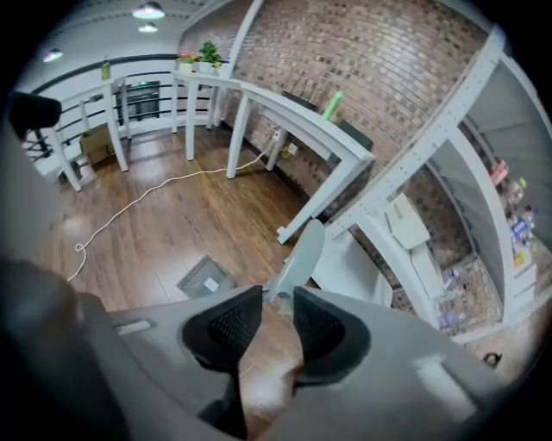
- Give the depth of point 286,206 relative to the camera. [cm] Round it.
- About 121 centimeters.
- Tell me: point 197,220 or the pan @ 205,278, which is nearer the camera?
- The pan @ 205,278.
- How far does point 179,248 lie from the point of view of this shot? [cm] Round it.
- About 64 centimeters.
